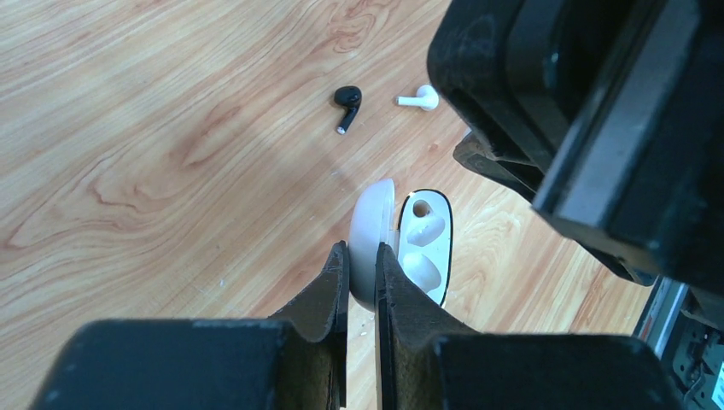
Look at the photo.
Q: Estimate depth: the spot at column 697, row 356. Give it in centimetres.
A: 36.9 cm
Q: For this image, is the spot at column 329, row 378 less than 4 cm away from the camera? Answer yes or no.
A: no
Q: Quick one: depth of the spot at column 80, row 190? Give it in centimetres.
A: 18.3 cm
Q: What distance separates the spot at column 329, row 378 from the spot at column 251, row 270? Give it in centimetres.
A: 16.3 cm
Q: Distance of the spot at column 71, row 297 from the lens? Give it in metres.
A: 0.176 m
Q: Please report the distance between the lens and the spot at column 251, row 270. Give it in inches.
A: 8.3 in
